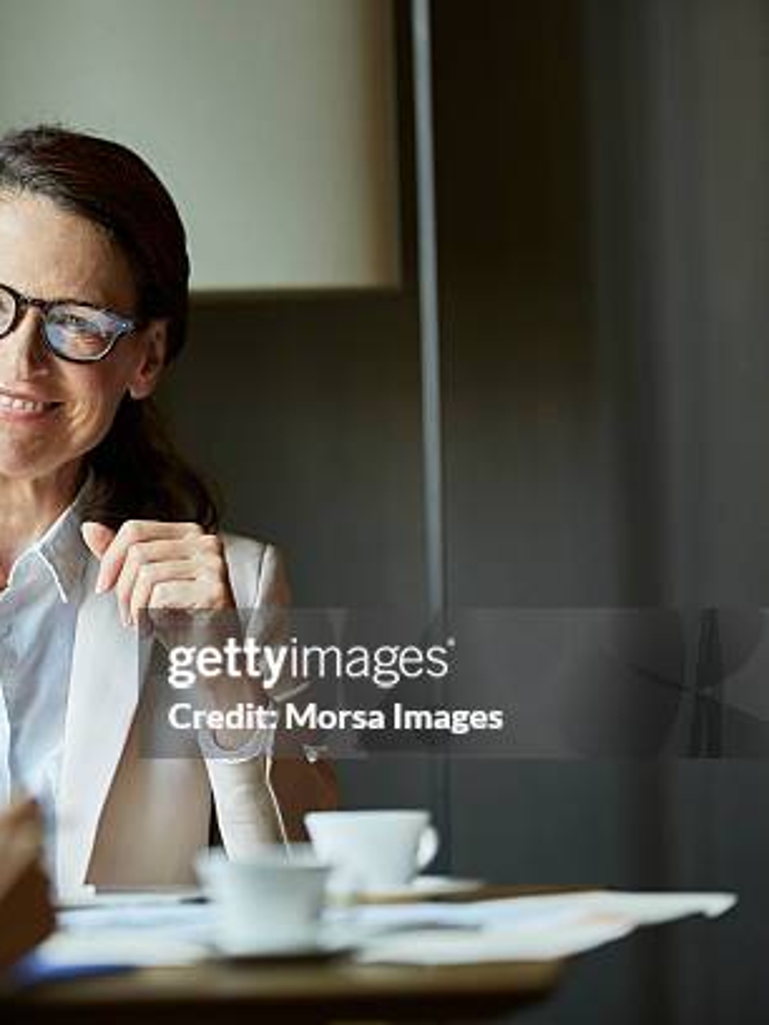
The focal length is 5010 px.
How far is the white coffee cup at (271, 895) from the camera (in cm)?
263.6
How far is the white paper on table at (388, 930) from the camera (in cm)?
270.6
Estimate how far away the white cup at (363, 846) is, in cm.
283.3
